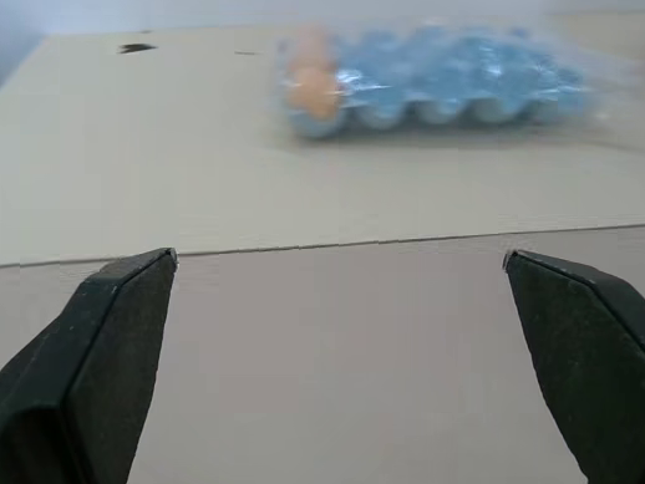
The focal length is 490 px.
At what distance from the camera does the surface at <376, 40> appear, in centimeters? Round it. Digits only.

42

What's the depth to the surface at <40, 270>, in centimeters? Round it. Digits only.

27

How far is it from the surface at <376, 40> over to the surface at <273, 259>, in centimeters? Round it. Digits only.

24

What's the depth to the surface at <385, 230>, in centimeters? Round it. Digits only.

30

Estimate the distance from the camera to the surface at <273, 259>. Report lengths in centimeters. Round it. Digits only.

28

